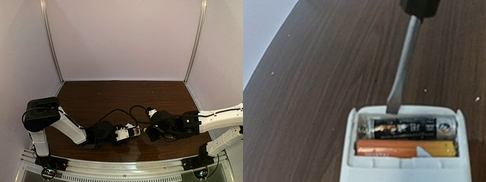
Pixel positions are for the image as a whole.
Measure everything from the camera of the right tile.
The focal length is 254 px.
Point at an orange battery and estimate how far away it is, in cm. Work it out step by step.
Position in the image: (395, 148)
Opposite edges: (356, 147), (455, 150)
Size in pixels = √((455 - 356)² + (150 - 147)²) = 99 px
Real size ≈ 4.3 cm
Distance = focal length × real size / size in pixels = 254 × 4.3 / 99 = 11.0 cm
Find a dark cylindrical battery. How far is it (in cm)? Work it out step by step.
Position in the image: (407, 125)
Opposite edges: (358, 126), (456, 127)
Size in pixels = √((456 - 358)² + (127 - 126)²) = 98 px
Real size ≈ 4.6 cm
Distance = focal length × real size / size in pixels = 254 × 4.6 / 98 = 11.9 cm
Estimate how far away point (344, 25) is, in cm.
33.1
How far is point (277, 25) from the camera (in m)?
0.625
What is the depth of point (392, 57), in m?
0.227
